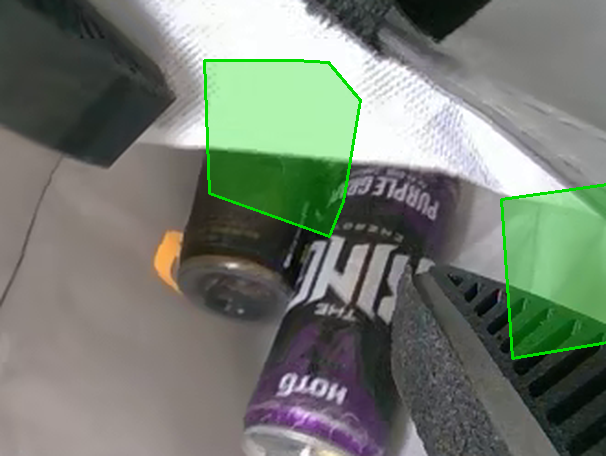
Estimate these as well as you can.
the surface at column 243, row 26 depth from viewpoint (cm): 14
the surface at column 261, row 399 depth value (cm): 29
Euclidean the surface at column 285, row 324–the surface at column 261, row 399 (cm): 4
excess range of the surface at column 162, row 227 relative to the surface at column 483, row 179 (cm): 20
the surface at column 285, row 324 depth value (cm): 31
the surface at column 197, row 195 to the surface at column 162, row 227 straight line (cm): 2
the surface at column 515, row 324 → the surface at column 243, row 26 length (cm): 8
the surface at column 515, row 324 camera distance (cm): 10
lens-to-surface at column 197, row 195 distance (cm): 35
